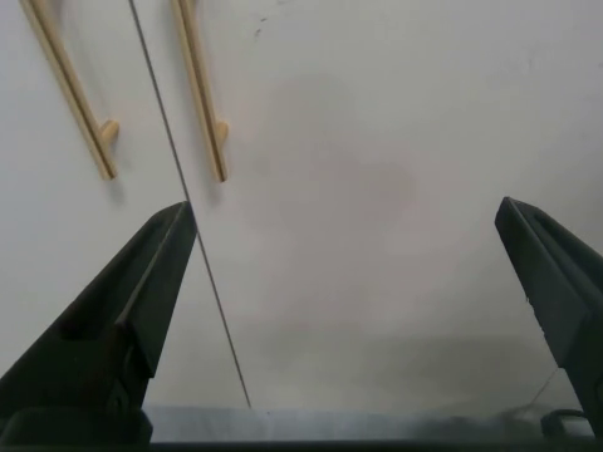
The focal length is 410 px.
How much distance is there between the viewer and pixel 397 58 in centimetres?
23.2

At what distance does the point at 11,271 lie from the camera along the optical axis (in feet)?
1.377

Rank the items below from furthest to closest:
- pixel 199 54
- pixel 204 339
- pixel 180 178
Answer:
pixel 204 339, pixel 180 178, pixel 199 54

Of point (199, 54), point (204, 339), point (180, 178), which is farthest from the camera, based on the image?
point (204, 339)

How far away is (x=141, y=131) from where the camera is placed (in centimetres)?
28.3

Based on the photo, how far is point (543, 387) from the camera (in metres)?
0.523

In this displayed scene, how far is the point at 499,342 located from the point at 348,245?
237 millimetres

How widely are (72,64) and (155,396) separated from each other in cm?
53.7

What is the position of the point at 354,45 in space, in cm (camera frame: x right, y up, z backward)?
(3.1, 10.2, -22.9)

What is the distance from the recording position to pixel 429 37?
0.223 metres

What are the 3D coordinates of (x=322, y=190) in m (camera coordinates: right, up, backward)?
(0.016, 0.027, -0.306)

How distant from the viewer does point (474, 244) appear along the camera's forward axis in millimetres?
335

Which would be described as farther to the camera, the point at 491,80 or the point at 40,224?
the point at 40,224

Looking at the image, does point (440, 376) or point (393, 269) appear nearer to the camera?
point (393, 269)

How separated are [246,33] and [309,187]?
0.381 ft

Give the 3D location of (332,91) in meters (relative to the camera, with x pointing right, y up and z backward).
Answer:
(0.019, 0.083, -0.250)

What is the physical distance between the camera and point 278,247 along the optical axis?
14.08 inches

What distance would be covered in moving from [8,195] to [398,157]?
0.314m

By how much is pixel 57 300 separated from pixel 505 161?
463mm

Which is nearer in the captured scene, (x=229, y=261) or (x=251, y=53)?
(x=251, y=53)

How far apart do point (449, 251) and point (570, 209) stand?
97 mm

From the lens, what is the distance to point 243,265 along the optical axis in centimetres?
37.9

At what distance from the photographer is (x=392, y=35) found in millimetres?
224
